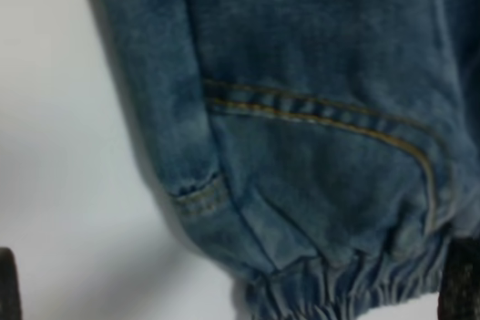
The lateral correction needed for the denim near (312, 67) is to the right.
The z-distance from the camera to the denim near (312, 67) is 148 mm.
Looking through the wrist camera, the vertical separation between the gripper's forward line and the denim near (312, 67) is 35 mm up.
